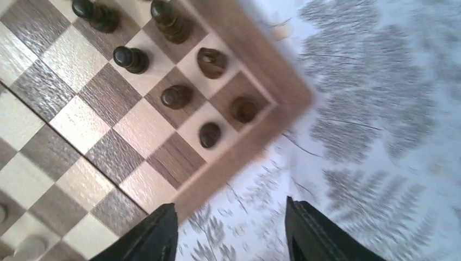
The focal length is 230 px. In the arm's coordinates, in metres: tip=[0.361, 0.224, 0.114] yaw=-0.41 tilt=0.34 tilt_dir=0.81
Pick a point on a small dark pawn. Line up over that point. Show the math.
Small dark pawn: at (210, 130)
Where the gripper would land: (225, 168)
Gap right in the image ~ -0.010 m
Gap up in the image ~ 0.027 m
Image right, in the arm's axes = (cos(yaw), sin(yaw)) = (cos(-0.41), sin(-0.41)) = (0.917, -0.399)
Image up, in the arm's axes = (-sin(yaw), cos(yaw)) = (0.399, 0.917)
Move = gap right * image right + gap up * image up = -0.010 * (0.917, -0.399) + 0.027 * (0.399, 0.917) = (0.002, 0.029) m
New position = tip + move = (0.361, 0.224) + (0.002, 0.029) = (0.363, 0.253) m
Length of the move = sqrt(0.002**2 + 0.029**2) = 0.029 m
Already lined up (within 0.02 m)? 0.029 >= 0.02, so no
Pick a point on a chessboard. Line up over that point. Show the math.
Chessboard: at (104, 157)
Where the gripper would land: (225, 168)
Gap right in the image ~ -0.083 m
Gap up in the image ~ 0.010 m
Image right, in the arm's axes = (cos(yaw), sin(yaw)) = (cos(-0.41), sin(-0.41)) = (0.917, -0.399)
Image up, in the arm's axes = (-sin(yaw), cos(yaw)) = (0.399, 0.917)
Move = gap right * image right + gap up * image up = -0.083 * (0.917, -0.399) + 0.010 * (0.399, 0.917) = (-0.072, 0.042) m
New position = tip + move = (0.361, 0.224) + (-0.072, 0.042) = (0.289, 0.266) m
Length of the move = sqrt((-0.072)**2 + 0.042**2) = 0.083 m
Already lined up (within 0.02 m)? 0.083 >= 0.02, so no
